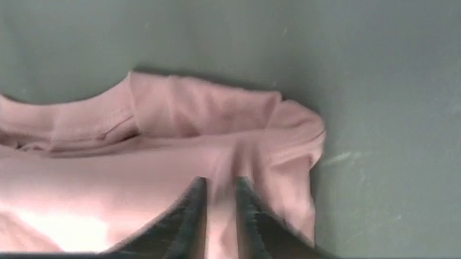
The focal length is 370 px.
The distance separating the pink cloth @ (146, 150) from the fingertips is 7.6 cm.
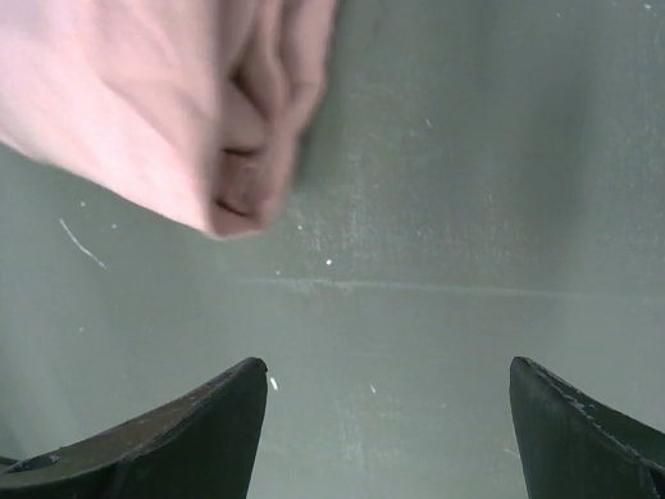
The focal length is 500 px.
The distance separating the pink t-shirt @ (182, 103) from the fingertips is 11.2 cm.
